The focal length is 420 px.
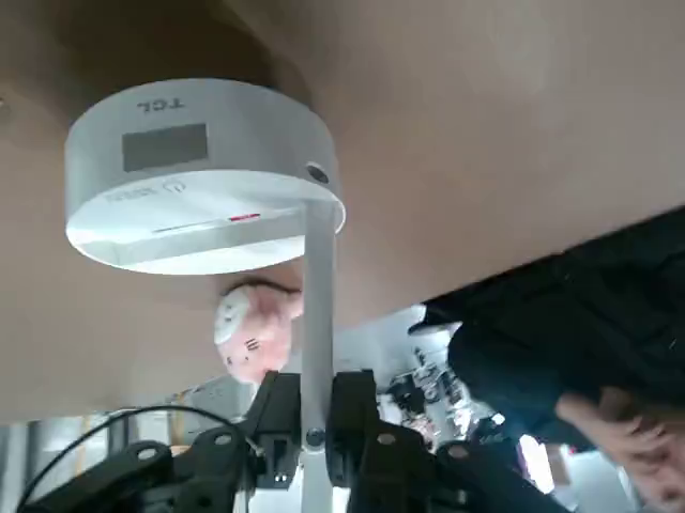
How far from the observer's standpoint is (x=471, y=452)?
3.85 inches

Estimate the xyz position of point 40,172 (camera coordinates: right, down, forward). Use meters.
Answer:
(-0.161, -0.047, 0.216)

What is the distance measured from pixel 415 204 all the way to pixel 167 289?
9.15 inches

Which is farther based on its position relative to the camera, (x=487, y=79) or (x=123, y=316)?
(x=123, y=316)

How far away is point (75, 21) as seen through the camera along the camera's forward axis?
0.152m

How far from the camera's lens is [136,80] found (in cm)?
17.9

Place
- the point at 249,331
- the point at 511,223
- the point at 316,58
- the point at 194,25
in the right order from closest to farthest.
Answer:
the point at 194,25 < the point at 316,58 < the point at 249,331 < the point at 511,223

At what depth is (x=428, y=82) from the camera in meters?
0.215

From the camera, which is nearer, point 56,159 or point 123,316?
point 56,159

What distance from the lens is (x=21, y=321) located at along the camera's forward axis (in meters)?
0.371

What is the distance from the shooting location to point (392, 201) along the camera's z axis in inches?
12.51

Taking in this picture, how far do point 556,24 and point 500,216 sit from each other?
0.662 feet

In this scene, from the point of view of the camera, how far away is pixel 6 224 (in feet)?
0.812

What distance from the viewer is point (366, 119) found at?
231mm

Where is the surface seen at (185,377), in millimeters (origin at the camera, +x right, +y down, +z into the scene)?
(-272, 199, 701)

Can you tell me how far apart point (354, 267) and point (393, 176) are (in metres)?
0.149

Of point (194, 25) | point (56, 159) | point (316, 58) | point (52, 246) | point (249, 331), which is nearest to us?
point (194, 25)

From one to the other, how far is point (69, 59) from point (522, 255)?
0.464 metres

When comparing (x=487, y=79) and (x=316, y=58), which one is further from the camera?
(x=487, y=79)

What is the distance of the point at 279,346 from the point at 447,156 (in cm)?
22.4

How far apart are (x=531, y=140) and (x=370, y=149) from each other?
116 millimetres

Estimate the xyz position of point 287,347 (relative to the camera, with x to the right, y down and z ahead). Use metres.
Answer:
(-0.055, 0.083, 0.393)

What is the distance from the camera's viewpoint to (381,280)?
0.468 m
